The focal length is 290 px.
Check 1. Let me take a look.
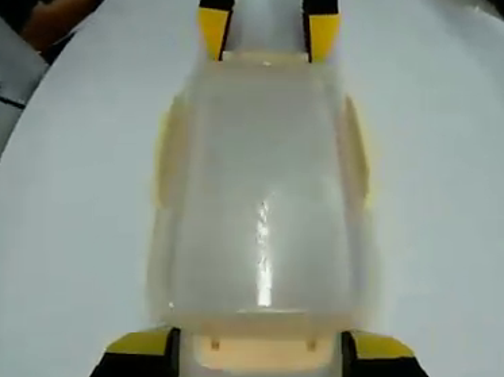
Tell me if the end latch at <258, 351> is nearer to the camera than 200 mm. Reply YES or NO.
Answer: YES
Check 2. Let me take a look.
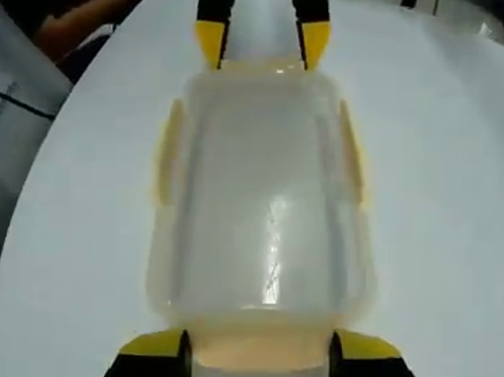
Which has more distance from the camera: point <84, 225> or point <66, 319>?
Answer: Of point <66, 319> and point <84, 225>, the more remote from the camera is point <84, 225>.
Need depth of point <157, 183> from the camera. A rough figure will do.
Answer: Point <157, 183> lies at roughly 203 mm from the camera.
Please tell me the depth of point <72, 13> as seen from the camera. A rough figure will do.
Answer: The depth at point <72, 13> is 444 mm.
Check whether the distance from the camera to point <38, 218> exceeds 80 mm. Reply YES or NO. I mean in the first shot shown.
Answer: YES
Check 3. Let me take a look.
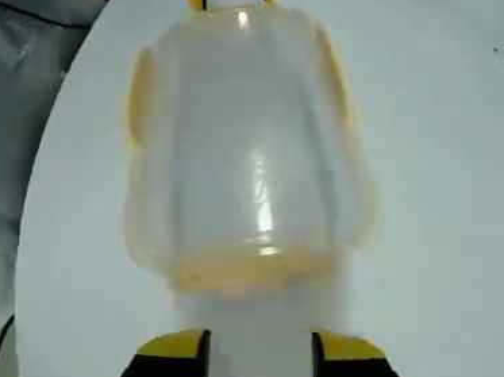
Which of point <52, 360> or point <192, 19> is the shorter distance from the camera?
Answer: Of point <192, 19> and point <52, 360>, the one nearer the lens is point <52, 360>.
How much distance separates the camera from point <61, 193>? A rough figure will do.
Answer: From the lens, point <61, 193> is about 208 mm away.
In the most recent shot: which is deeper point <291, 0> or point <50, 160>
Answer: Between point <291, 0> and point <50, 160>, the greater distance from the camera belongs to point <291, 0>.
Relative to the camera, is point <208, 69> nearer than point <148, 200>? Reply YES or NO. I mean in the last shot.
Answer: NO
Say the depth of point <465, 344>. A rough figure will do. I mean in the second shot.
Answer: Relative to the camera, point <465, 344> sits at a depth of 137 mm.
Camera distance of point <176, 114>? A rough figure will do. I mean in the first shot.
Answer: Point <176, 114> has a depth from the camera of 182 mm.
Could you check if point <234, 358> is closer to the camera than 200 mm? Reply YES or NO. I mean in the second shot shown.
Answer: YES
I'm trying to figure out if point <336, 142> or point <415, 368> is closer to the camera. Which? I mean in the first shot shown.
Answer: In the comparison between point <336, 142> and point <415, 368>, the closer to the camera is point <415, 368>.
